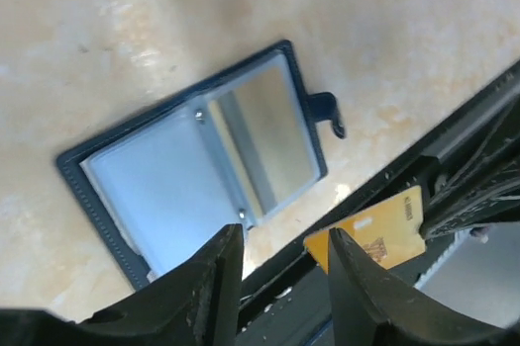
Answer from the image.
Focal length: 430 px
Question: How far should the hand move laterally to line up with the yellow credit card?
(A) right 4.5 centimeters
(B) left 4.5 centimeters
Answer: (A)

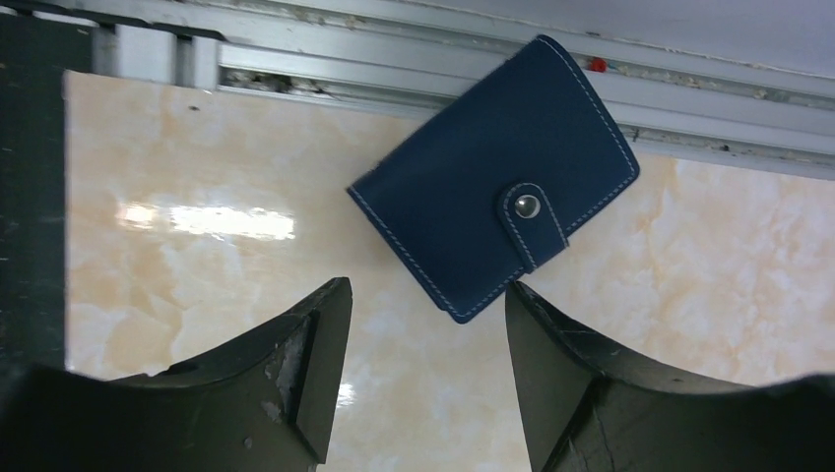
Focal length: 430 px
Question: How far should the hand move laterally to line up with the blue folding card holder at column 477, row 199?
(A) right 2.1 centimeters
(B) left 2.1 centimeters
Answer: (A)

